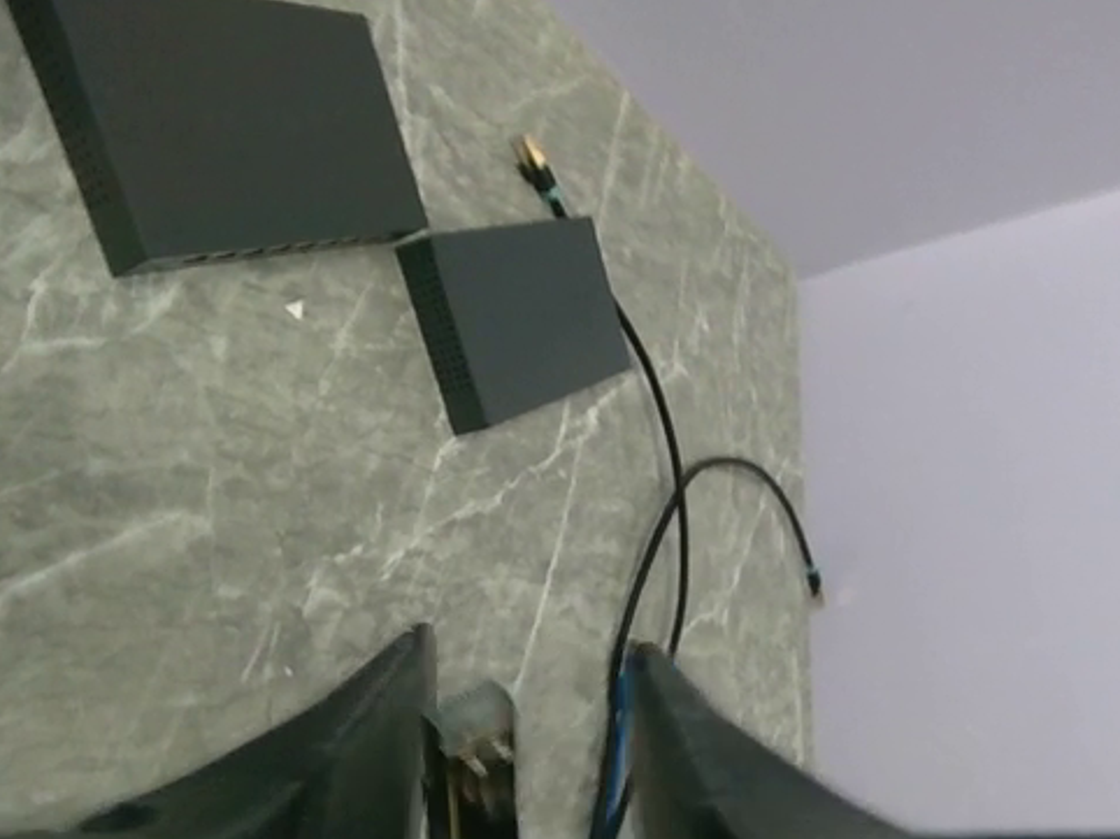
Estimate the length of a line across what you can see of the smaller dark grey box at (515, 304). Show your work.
True size ≈ 9.7 cm
Endpoints: (491, 228), (547, 403)
Apparent size = √((547 − 491)² + (403 − 228)²) = 184 px
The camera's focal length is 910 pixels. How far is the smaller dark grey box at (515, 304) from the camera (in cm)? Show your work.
Depth = focal length × true size ÷ apparent size = 910 × 9.7 ÷ 184 = 48.0 cm
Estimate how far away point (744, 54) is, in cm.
64.9
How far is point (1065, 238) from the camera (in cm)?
81.6
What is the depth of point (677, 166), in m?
0.73
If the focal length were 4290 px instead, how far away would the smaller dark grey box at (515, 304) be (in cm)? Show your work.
Depth = focal length × true size ÷ apparent size = 4290 × 9.7 ÷ 184 = 226.2 cm
